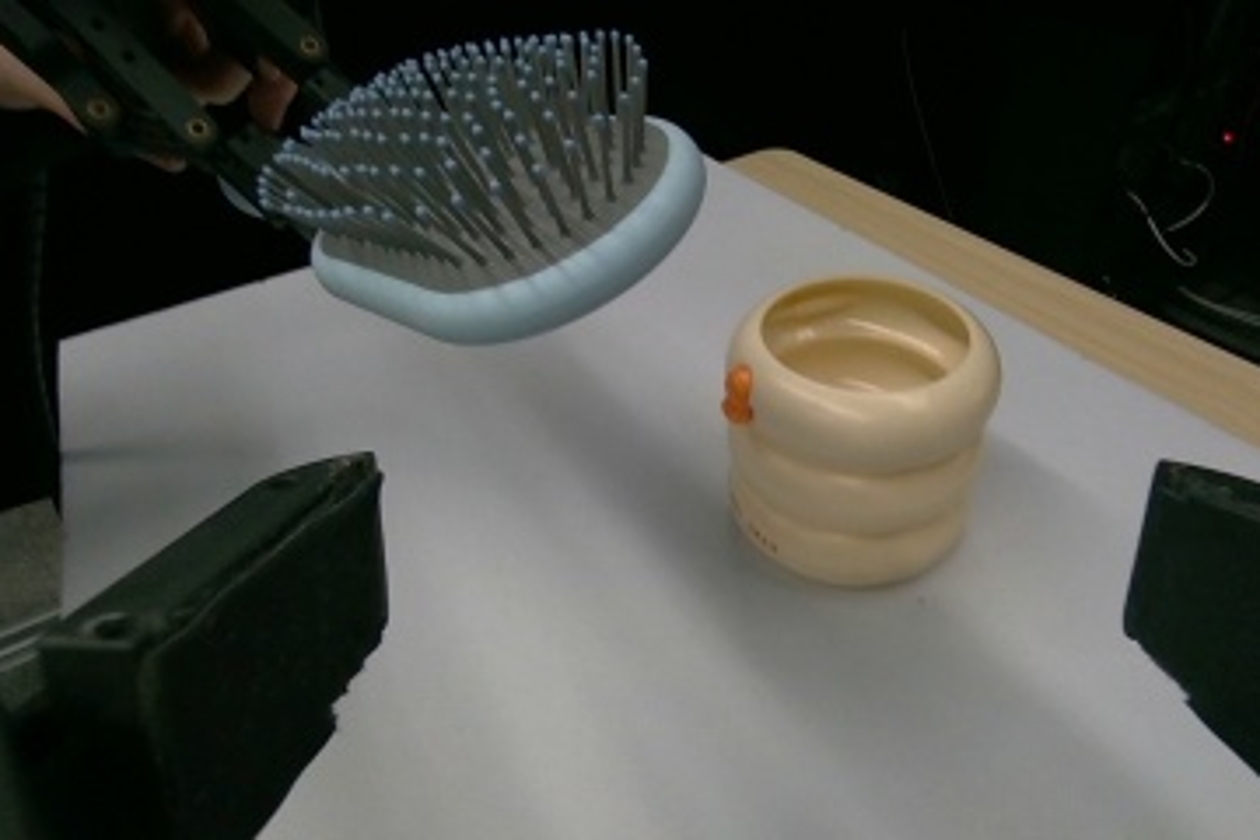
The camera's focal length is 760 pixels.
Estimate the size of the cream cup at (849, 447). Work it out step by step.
True size: about 12.5 cm
Edge pixels: (824, 578), (883, 279)
Apparent size = sqrt((883 - 824)^2 + (578 - 279)^2) = 305 px
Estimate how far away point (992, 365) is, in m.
0.27
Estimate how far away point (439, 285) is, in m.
0.15
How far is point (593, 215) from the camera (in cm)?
15.0
